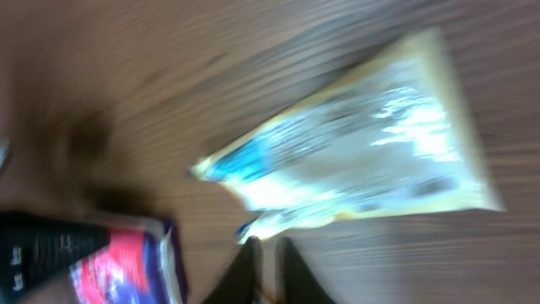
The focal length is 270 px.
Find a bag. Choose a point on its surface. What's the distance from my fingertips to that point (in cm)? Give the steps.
Where the fingertips would meet: pixel (266, 251), depth ≈ 9.5 cm
Bag: pixel (371, 152), depth ≈ 22.8 cm
Forward = object depth - fingertip depth = 22.8 - 9.5 = 13.3 cm
Right of the fingertips ≈ 8.7 cm
Down from the fingertips ≈ -3.3 cm
Distance = sqrt(forward^2 + right^2 + down^2) = sqrt(13.3^2 + 8.7^2 + (-3.3)^2) = 16.2 cm
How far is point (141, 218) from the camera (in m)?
0.330
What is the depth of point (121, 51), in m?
0.263
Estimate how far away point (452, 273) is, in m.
0.249
